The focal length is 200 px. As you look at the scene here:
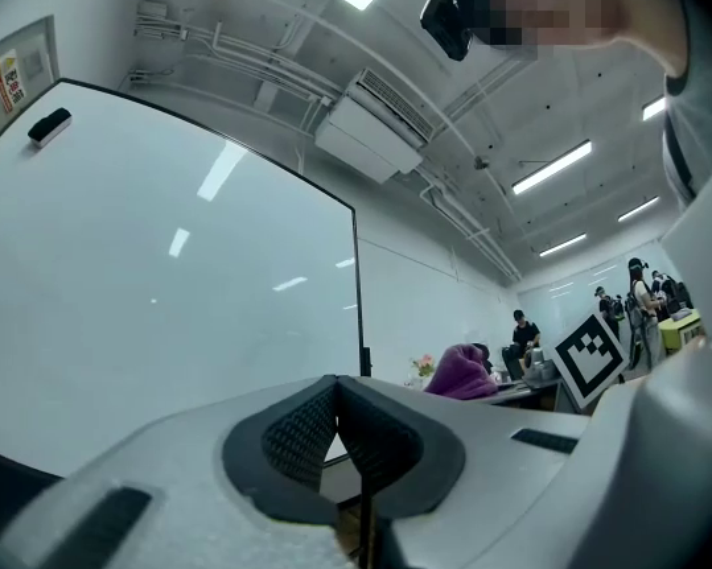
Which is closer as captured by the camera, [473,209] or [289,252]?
[289,252]

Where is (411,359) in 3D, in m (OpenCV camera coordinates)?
(0.534, 0.716, 1.835)

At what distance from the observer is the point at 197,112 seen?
1.022 metres

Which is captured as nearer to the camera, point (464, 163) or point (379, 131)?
point (379, 131)

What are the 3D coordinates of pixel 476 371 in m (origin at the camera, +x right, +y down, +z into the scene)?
(0.125, 0.090, 0.186)

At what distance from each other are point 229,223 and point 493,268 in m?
5.651

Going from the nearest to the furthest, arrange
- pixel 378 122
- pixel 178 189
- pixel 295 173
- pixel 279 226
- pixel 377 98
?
pixel 178 189, pixel 279 226, pixel 295 173, pixel 377 98, pixel 378 122

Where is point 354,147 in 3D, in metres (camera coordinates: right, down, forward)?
(0.011, -1.282, 1.639)

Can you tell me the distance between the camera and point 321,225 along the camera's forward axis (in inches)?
25.73

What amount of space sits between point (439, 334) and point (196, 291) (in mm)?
2382

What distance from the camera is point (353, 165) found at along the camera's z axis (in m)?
1.836

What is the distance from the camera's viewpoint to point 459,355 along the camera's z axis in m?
0.193

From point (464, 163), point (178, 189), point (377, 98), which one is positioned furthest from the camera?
point (464, 163)

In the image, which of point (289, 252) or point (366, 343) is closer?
point (289, 252)

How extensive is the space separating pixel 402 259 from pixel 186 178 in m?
2.066

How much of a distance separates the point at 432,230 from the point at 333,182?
1.769 m

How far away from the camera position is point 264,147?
55.26 inches

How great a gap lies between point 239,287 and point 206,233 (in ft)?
0.475

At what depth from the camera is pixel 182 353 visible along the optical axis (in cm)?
27.7

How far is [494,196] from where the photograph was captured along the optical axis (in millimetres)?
3404

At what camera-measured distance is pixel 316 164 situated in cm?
178.2

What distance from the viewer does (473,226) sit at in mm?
2929

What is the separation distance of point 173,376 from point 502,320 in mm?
5362
